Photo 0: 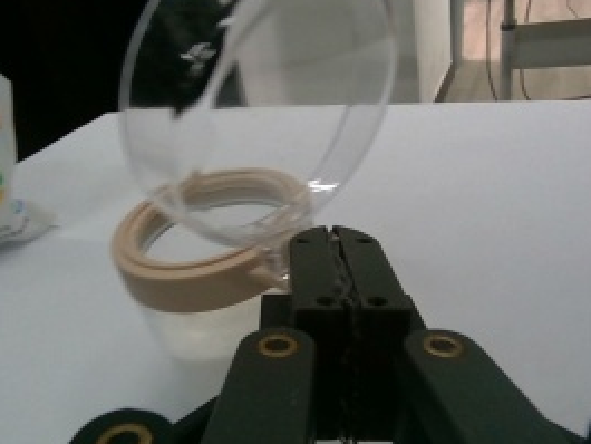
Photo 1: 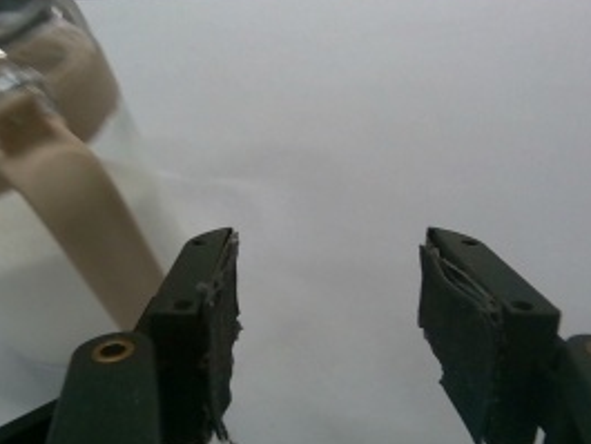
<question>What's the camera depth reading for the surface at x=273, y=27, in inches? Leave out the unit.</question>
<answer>14.9</answer>
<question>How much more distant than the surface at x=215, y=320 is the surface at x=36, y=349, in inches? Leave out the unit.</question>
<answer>3.3</answer>
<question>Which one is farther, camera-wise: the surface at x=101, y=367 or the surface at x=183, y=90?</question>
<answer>surface at x=183, y=90</answer>
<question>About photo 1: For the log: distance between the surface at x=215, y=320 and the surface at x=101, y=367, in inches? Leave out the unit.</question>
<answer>0.8</answer>
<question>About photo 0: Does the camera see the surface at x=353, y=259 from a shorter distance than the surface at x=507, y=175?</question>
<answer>yes</answer>
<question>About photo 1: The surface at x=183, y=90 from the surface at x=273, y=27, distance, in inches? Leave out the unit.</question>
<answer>3.9</answer>
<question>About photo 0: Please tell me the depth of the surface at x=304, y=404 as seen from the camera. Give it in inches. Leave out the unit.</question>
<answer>2.3</answer>
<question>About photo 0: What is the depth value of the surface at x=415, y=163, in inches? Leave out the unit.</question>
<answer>15.4</answer>
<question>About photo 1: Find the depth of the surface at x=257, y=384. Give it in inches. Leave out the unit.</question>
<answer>6.1</answer>
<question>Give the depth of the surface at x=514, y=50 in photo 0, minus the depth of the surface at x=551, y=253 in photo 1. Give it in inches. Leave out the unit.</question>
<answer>55.7</answer>
